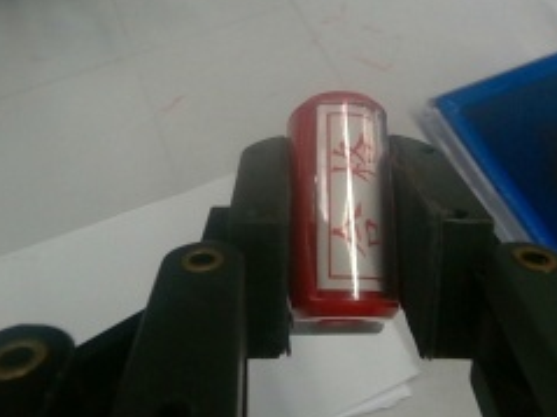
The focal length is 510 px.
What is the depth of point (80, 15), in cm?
28.3
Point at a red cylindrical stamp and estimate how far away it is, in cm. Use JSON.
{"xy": [343, 285], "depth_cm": 8.5}
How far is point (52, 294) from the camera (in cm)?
20.0
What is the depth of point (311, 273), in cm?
8.6
